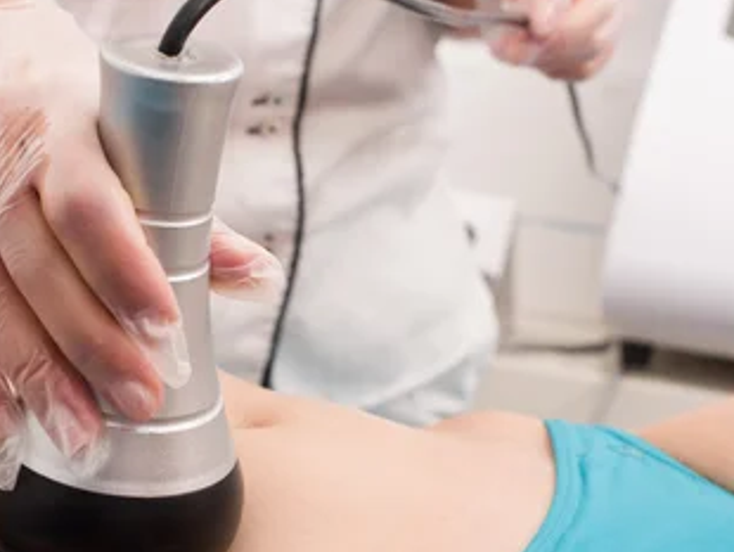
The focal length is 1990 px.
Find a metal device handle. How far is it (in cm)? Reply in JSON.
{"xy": [174, 178], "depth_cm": 58.3}
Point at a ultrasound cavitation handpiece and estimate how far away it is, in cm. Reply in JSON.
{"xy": [188, 441], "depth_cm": 62.5}
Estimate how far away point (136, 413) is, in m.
0.609
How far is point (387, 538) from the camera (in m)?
0.697
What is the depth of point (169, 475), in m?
0.623
